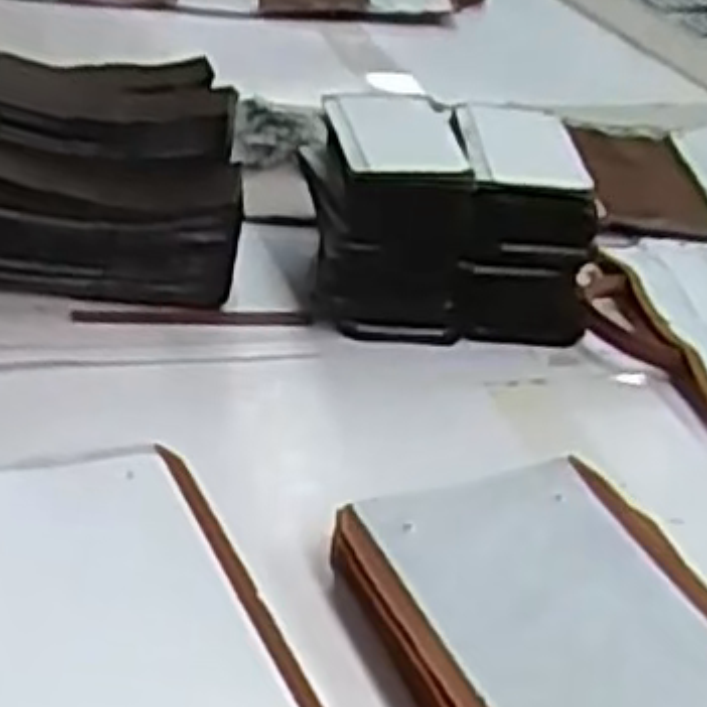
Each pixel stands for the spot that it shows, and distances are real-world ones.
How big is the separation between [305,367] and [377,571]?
0.722 ft

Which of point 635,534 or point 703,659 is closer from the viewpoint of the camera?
point 703,659

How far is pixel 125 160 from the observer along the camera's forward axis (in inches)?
31.24

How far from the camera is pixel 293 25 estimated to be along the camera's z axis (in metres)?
1.337

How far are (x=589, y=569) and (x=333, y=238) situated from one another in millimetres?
295

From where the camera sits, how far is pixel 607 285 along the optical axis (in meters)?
0.812

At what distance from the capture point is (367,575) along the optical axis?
20.81 inches

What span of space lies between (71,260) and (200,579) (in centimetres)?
27.6

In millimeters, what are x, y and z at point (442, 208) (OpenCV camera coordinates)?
(51, -83, 746)

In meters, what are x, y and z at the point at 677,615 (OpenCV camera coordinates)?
(0.134, 0.108, 0.521)

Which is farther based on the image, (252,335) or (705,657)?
(252,335)

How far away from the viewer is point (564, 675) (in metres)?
0.480

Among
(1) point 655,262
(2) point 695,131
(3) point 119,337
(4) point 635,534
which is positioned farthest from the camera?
(2) point 695,131

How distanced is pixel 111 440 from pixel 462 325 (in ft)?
0.775

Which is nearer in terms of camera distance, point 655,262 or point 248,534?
point 248,534

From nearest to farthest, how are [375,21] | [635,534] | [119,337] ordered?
[635,534] < [119,337] < [375,21]

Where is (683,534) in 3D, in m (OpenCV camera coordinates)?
(0.161, 0.089, 0.619)

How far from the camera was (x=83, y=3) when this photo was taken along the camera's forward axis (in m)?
1.359

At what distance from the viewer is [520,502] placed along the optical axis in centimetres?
57.5

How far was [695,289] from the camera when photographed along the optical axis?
82.0 centimetres

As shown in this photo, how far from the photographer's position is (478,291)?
30.03 inches

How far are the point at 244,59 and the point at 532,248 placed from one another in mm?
671

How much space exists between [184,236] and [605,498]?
29.7cm
